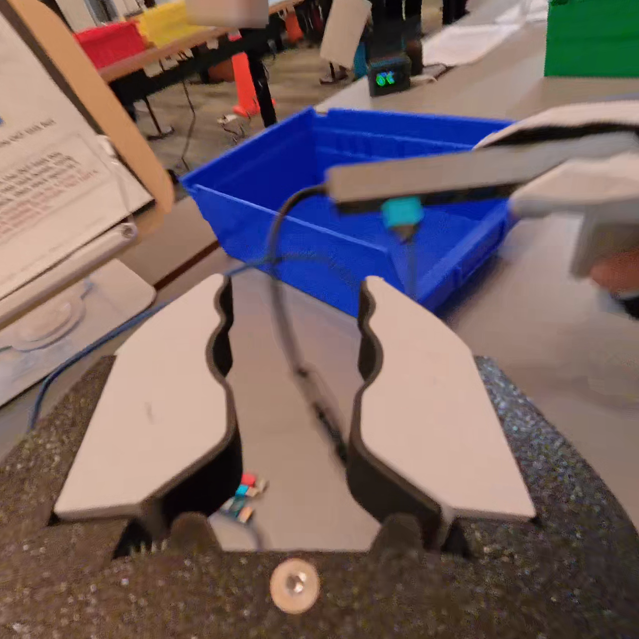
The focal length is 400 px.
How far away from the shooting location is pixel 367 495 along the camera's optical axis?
75 millimetres

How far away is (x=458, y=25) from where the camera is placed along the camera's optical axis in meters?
1.015

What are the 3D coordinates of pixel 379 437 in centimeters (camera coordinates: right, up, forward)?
(1.1, -2.1, 7.3)

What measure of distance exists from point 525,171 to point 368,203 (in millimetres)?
68

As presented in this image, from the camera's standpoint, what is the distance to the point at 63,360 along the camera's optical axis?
398 mm

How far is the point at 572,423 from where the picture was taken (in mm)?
267

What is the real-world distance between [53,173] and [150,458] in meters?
0.369

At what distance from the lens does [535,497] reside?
6.6cm

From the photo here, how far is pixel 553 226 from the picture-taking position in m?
0.412

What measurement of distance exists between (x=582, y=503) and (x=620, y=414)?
25.4 cm

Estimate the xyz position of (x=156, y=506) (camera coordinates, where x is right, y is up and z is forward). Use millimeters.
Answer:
(-26, -29, 61)

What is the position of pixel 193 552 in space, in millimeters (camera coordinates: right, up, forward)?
(-17, -31, 52)

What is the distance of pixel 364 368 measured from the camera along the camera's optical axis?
107 millimetres

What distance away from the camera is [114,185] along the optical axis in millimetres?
362

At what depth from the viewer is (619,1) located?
539 millimetres
